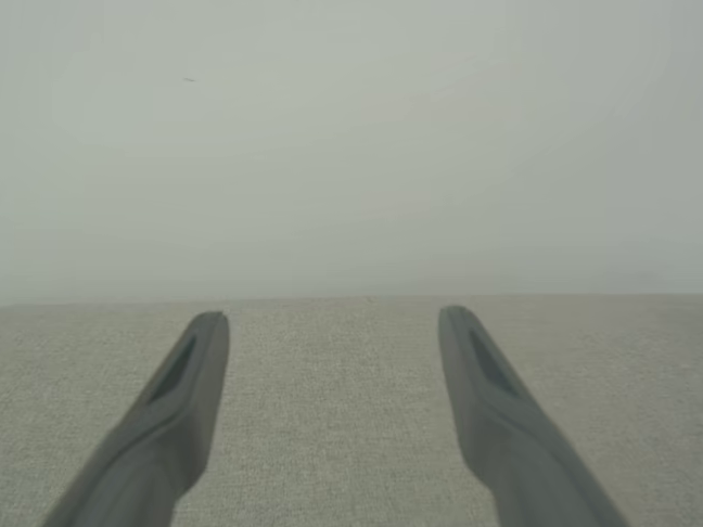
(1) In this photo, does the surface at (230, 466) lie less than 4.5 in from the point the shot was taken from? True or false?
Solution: False
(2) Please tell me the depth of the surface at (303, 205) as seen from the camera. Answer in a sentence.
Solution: Along the camera's viewing axis, the surface at (303, 205) is 23.8 in out.
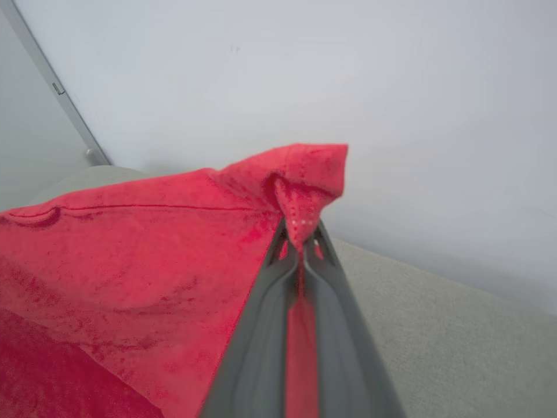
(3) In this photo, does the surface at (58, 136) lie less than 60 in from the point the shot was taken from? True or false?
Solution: True
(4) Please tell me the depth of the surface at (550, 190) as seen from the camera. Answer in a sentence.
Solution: Along the camera's viewing axis, the surface at (550, 190) is 15.6 in out.
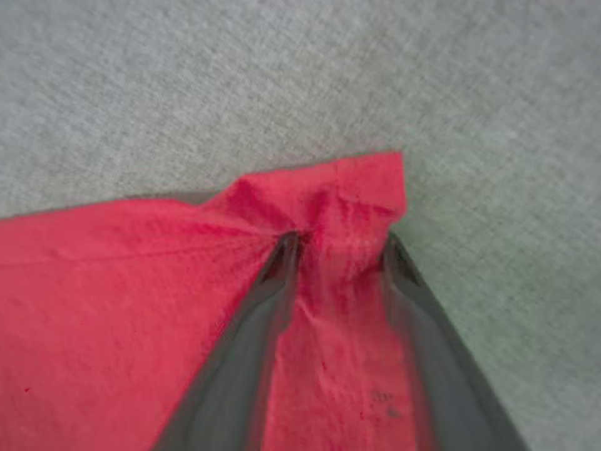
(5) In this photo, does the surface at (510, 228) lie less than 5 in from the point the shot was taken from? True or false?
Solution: True
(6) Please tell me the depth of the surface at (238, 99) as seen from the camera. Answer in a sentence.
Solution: Along the camera's viewing axis, the surface at (238, 99) is 3.1 in out.
